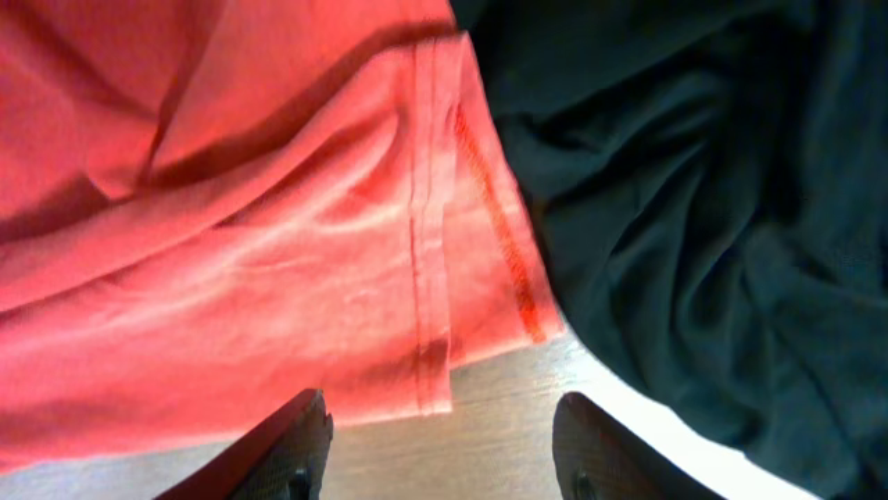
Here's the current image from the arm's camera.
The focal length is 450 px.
find the forward offset of the fabric seen at column 688, row 113 from the fingertips along the gripper's pointing direction 95 mm
Quick one: lateral offset from the jaws to the fabric seen at column 688, row 113? 89 mm to the right
The cloth seen at column 267, row 238 — left of the gripper or not? yes
